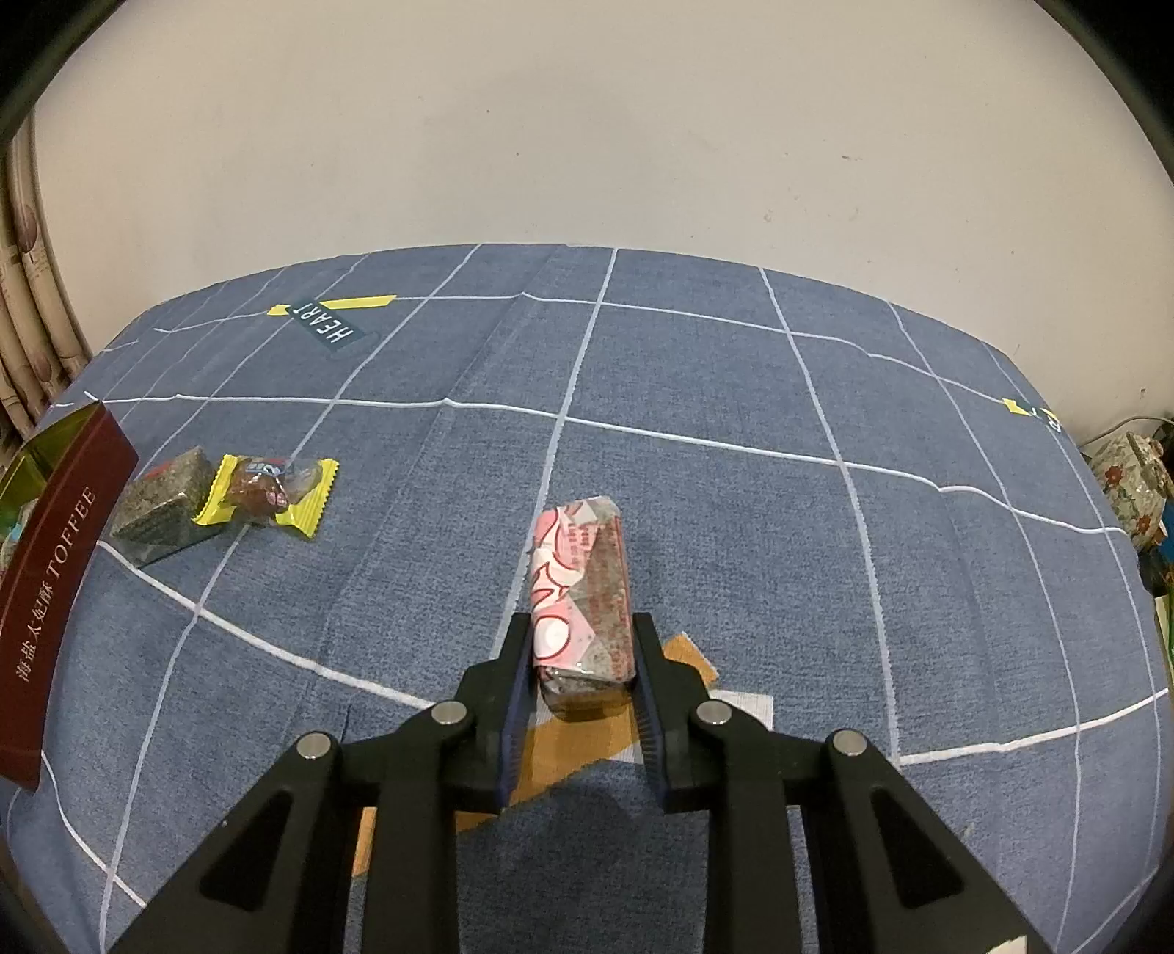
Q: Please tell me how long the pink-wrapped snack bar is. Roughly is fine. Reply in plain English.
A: At full length, the pink-wrapped snack bar measures close to 56mm.
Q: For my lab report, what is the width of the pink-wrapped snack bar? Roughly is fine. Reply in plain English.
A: A grasp on the pink-wrapped snack bar requires a jaw opening of about 23mm.
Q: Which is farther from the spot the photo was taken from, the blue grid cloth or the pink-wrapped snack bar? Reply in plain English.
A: In terms of distance to the camera, between the blue grid cloth and the pink-wrapped snack bar the larger belongs to the blue grid cloth.
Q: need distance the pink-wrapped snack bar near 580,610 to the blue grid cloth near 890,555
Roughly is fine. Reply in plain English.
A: As the crow flies, the pink-wrapped snack bar near 580,610 to the blue grid cloth near 890,555 is 126mm.
